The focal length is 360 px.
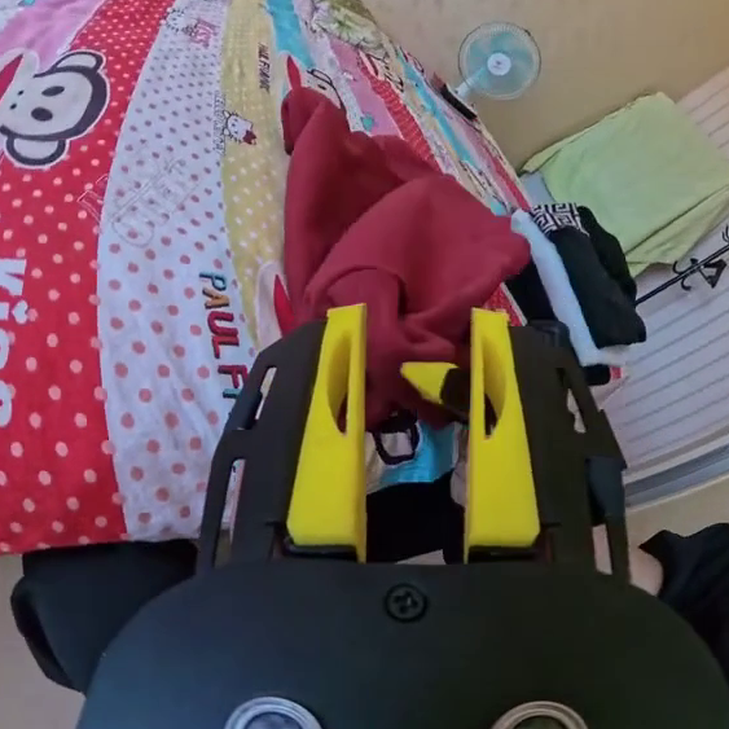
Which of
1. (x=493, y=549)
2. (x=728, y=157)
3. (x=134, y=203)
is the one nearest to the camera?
(x=493, y=549)

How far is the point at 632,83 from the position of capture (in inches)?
55.18

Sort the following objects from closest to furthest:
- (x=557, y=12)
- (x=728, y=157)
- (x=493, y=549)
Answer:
(x=493, y=549), (x=557, y=12), (x=728, y=157)

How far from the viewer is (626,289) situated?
2.061ft

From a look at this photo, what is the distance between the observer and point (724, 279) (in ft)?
4.883

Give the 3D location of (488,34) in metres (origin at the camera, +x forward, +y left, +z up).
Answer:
(1.006, -0.447, 1.309)

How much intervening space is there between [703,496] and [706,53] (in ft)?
9.067

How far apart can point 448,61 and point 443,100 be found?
15.78 inches

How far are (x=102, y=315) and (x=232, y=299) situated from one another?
0.096 metres

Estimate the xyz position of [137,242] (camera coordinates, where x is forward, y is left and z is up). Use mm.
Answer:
(232, 168, 82)

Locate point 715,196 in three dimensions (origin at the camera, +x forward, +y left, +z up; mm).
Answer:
(1265, -1959, 908)

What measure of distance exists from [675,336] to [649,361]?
0.250m

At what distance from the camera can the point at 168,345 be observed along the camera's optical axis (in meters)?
0.219

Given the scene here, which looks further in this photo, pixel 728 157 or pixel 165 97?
pixel 728 157

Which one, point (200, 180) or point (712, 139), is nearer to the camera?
point (200, 180)

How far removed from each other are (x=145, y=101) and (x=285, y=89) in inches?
10.74

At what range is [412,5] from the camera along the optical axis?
40.10 inches

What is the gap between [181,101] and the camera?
314 millimetres

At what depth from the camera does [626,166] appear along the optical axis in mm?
1598

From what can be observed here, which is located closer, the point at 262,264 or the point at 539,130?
the point at 262,264

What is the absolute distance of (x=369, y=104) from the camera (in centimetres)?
66.8

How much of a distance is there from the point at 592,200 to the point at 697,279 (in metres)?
0.878

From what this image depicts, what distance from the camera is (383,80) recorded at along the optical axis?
830 millimetres
